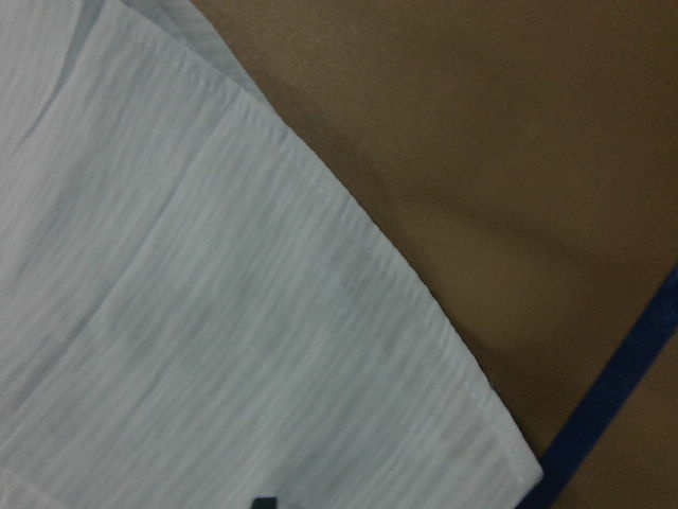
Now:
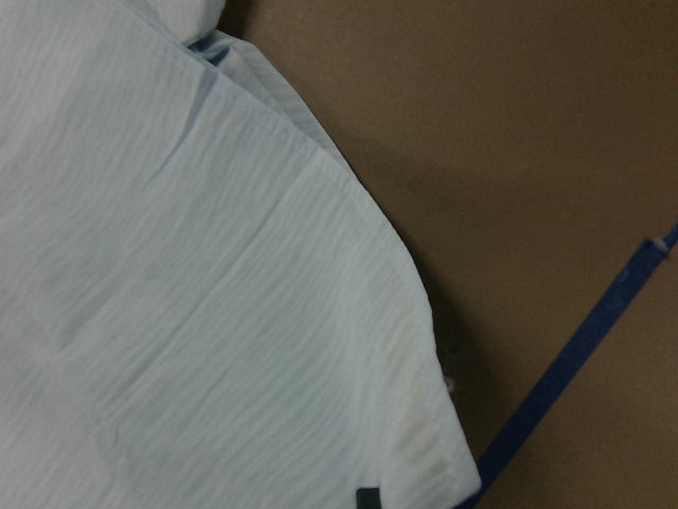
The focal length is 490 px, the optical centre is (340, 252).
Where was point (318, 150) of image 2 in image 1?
[240, 93]
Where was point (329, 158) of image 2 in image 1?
[256, 101]
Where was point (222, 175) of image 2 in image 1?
[114, 130]
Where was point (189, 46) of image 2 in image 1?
out of view
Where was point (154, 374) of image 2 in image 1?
[21, 407]
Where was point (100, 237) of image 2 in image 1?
out of view
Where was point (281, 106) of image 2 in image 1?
[190, 35]
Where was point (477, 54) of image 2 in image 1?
out of view
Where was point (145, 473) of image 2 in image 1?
out of view
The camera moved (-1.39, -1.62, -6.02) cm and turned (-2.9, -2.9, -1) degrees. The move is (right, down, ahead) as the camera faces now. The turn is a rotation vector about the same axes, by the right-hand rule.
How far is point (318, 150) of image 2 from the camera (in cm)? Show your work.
Same point in image 1: (240, 93)
Lens distortion: small
With the camera's turn undone = (240, 93) rotated by (2.9, 2.9, 1) degrees = (267, 65)
Parallax in y = 65 - 150 = -85 px
Pixels from centre = 65 - 252 = -187 px
Depth = (focal length · move down - pixels from centre · move ahead) / parallax = (490 · (-1.62) - (-187) · (-6.02)) / (-85) = (-793.8 - 1125.74) / (-85) = -1919.54 / (-85) = 22.6 cm
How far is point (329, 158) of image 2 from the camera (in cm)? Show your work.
Same point in image 1: (256, 101)
Lens distortion: small
With the camera's turn undone = (256, 101) rotated by (2.9, 2.9, 1) degrees = (283, 73)
Parallax in y = 73 - 158 = -85 px
Pixels from centre = 73 - 252 = -179 px
Depth = (focal length · move down - pixels from centre · move ahead) / parallax = (490 · (-1.62) - (-179) · (-6.02)) / (-85) = (-793.8 - 1077.58) / (-85) = -1871.38 / (-85) = 22.0 cm
